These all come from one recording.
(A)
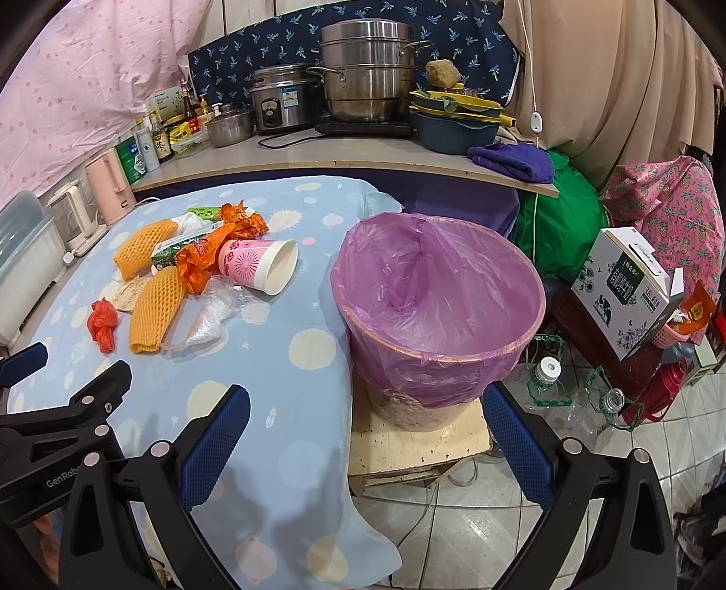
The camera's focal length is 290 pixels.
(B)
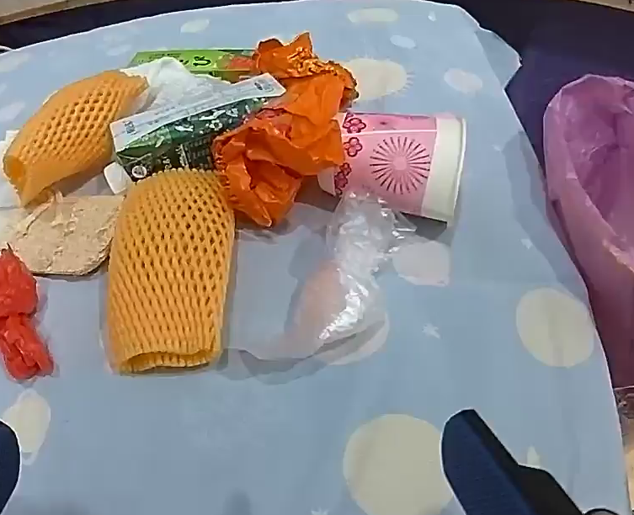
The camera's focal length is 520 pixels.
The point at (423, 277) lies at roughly 28.5 cm from the camera.
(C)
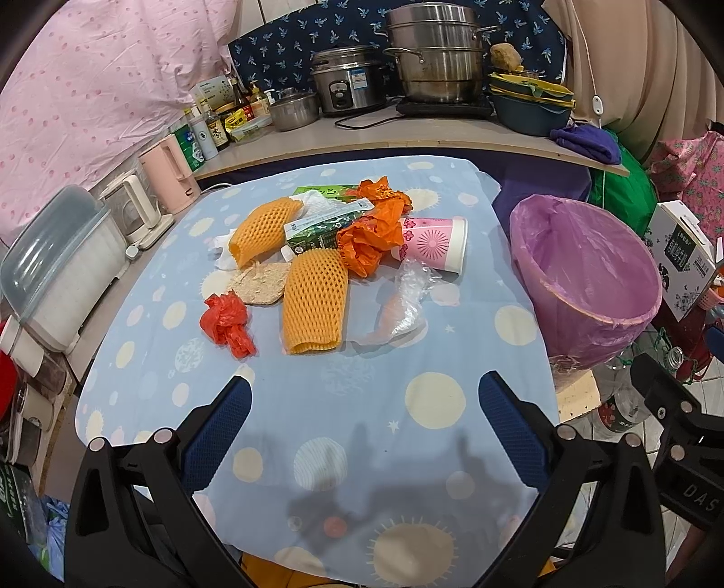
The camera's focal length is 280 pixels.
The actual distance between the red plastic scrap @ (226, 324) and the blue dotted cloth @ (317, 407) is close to 13.7 cm.
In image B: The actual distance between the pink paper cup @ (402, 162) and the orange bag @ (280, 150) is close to 6.9 cm.
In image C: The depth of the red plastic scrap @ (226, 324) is 27.9 cm.
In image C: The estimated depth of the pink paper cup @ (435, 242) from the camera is 28.9 cm.
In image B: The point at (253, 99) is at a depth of 32.8 cm.
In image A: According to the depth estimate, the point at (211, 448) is 7.2 cm from the camera.
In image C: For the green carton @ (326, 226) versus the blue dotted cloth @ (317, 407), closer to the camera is the blue dotted cloth.
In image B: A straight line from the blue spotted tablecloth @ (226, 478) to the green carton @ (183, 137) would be 20.8 cm long.
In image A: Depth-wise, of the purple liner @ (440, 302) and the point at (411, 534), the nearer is the purple liner @ (440, 302).
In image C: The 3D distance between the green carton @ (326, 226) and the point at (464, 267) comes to 17.6 cm.
